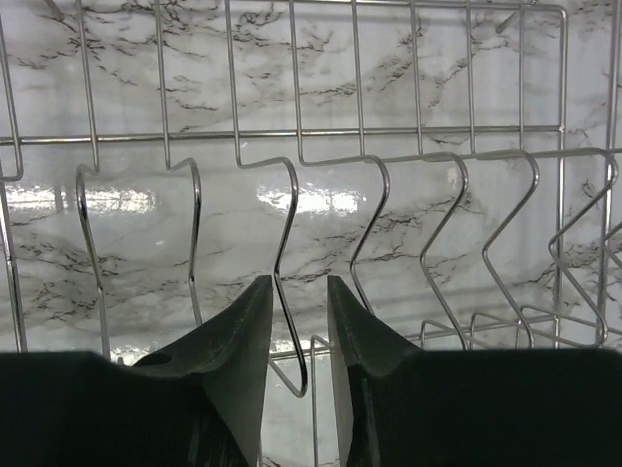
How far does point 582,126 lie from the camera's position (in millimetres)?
246

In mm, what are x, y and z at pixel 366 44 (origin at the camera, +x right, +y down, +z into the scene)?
(30, -103, 214)

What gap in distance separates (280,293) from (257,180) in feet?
0.208

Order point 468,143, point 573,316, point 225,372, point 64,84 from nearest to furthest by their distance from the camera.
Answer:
point 225,372, point 64,84, point 468,143, point 573,316

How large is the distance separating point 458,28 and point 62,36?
0.207m

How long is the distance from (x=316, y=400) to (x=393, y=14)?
0.224m

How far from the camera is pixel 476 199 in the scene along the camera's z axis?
0.779ft

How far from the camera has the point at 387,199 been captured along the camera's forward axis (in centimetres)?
22.6

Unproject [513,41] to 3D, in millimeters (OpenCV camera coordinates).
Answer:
(121, -114, 231)

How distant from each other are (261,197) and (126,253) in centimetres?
7.5

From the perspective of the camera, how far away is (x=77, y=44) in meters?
0.186

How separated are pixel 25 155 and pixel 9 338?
3.59 inches

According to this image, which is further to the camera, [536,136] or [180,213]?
[536,136]

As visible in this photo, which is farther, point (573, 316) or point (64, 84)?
point (573, 316)

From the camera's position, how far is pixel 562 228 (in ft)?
0.828

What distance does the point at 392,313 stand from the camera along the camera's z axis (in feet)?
0.770

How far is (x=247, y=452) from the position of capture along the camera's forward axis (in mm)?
96

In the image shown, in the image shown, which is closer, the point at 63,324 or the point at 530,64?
the point at 63,324

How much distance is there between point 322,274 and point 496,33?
0.572ft

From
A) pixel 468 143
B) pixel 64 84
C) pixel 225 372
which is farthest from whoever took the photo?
pixel 468 143

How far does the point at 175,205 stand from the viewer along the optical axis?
203mm

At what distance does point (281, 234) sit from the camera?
0.709 ft

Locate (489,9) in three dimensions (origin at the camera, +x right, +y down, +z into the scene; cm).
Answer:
(10.4, -13.0, 22.5)
